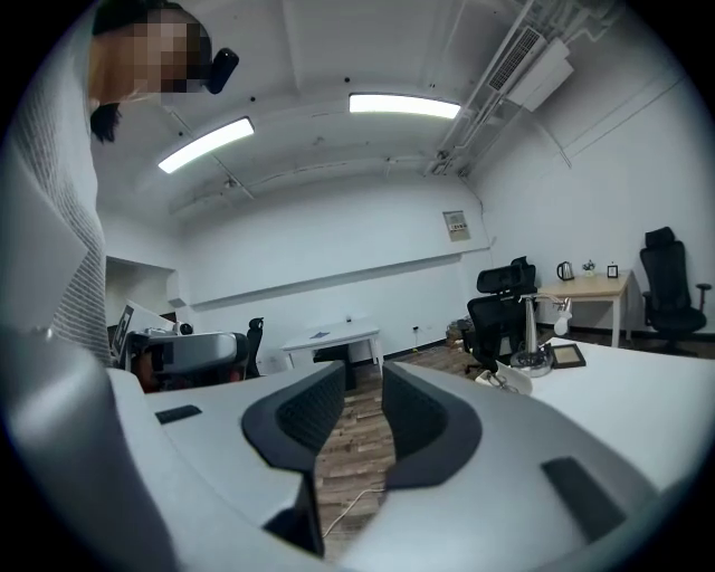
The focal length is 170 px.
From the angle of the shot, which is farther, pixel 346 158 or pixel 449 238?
pixel 449 238

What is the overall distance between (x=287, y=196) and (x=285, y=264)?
1.176 meters

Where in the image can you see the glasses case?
[508,379]

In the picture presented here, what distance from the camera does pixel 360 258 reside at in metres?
2.526

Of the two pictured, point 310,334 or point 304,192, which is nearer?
point 310,334

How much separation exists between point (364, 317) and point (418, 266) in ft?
3.917

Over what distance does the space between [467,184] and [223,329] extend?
17.136 ft

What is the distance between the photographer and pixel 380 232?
2.577 m

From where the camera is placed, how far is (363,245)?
2544 millimetres

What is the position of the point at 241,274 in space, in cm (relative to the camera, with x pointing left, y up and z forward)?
(192.1, 12.1, 237.2)

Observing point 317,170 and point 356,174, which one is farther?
point 356,174

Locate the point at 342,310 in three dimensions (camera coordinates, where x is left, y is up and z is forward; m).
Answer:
(0.295, -0.428, 2.527)

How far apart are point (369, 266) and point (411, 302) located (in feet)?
2.906

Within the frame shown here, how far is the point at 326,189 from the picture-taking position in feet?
8.443

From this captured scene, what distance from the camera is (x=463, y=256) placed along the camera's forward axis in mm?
2668

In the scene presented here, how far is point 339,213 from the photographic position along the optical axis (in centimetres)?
255.3

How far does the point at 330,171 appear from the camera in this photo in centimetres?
240.9

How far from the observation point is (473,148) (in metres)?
2.246
